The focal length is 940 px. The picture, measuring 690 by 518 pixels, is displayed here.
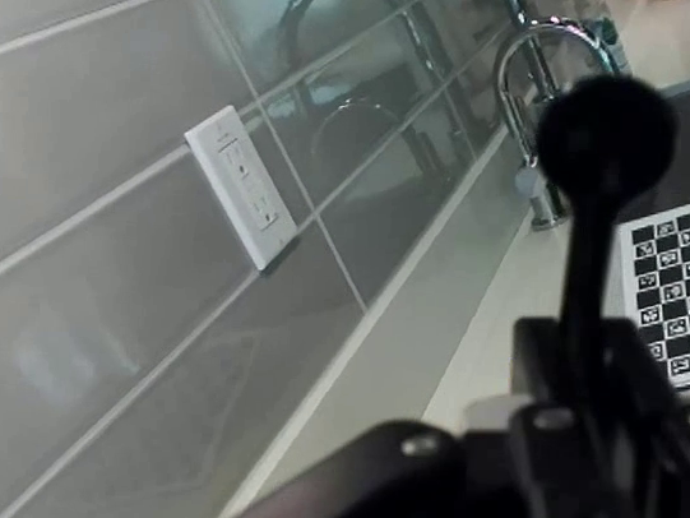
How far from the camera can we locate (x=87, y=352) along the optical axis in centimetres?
54.1

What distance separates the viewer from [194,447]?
1.934 feet

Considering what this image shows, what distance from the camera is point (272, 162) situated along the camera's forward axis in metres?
0.75

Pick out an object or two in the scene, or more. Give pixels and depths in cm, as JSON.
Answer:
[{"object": "black ladle", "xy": [606, 146], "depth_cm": 14.0}]

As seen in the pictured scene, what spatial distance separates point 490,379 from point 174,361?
32.6 centimetres

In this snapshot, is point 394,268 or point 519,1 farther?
point 519,1

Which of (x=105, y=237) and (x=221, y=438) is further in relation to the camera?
(x=221, y=438)

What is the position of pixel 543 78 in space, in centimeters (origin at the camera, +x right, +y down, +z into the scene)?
(25.8, -23.3, 120.2)

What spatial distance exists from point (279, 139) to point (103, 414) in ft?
1.01

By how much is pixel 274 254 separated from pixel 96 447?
0.767 ft

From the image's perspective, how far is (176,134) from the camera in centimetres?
65.8

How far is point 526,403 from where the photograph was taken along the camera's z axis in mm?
132

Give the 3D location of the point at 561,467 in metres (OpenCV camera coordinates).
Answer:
(0.027, 0.026, 0.114)

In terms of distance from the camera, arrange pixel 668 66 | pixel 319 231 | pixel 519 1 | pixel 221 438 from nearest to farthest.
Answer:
pixel 221 438
pixel 319 231
pixel 519 1
pixel 668 66

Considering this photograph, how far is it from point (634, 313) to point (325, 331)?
9.74 inches

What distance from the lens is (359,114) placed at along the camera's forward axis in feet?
2.97

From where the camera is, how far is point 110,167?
0.60 metres

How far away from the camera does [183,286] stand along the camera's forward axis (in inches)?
24.54
